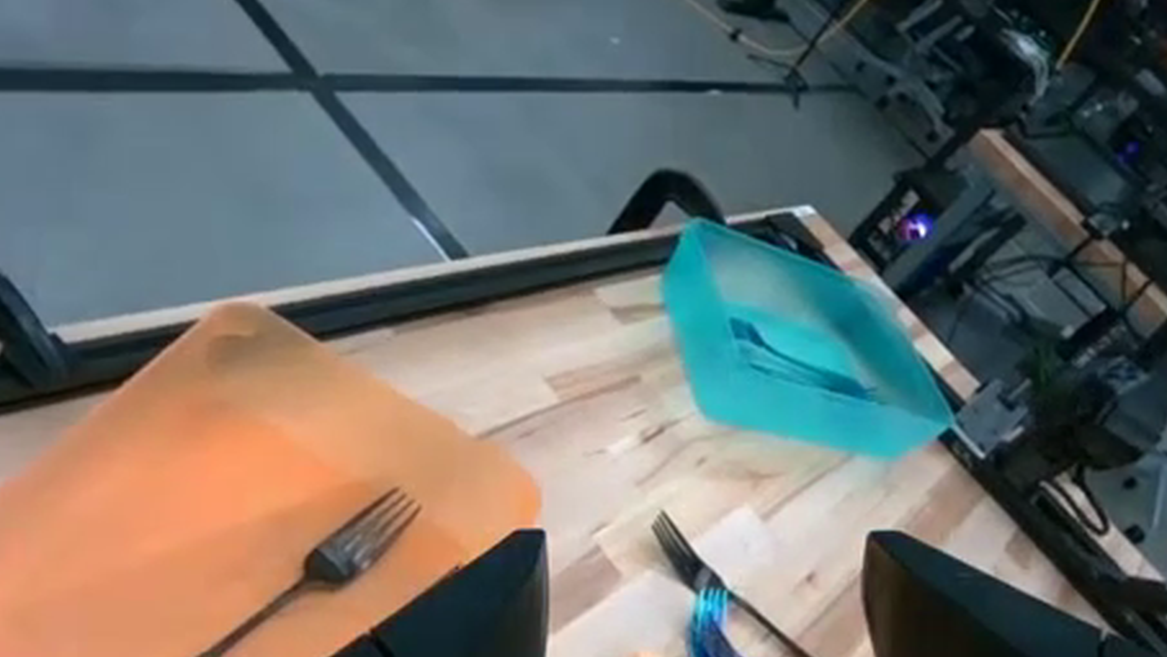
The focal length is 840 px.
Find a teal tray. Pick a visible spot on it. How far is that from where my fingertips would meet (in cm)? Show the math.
Where the fingertips would meet: pixel (709, 569), depth ≈ 11.0 cm
Teal tray: pixel (792, 385), depth ≈ 64.4 cm
Ahead = object depth − fingertip depth = 64.4 − 11.0 = 53.4 cm
Right of the fingertips ≈ 11.3 cm
Down from the fingertips ≈ -4.8 cm
Distance = √(ahead² + right² + down²) = √(53.4² + 11.3² + (-4.8)²) = 54.8 cm
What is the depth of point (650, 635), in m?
0.490
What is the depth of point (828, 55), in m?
4.796
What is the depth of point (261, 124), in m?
1.869
